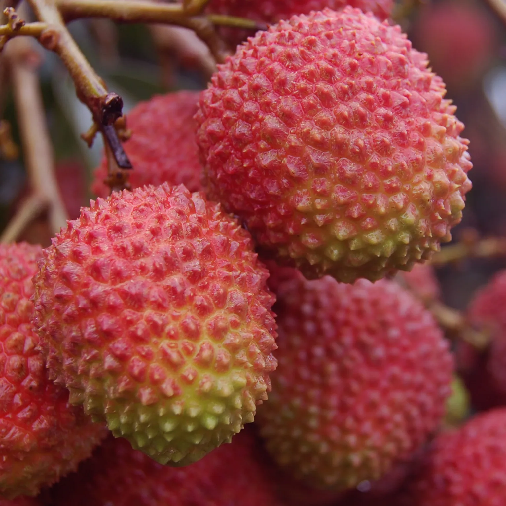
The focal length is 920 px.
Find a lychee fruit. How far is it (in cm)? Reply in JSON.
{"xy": [159, 321], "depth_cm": 11.5}
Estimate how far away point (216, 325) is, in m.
0.117
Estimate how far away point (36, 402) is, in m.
0.127
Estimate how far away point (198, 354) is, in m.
0.115
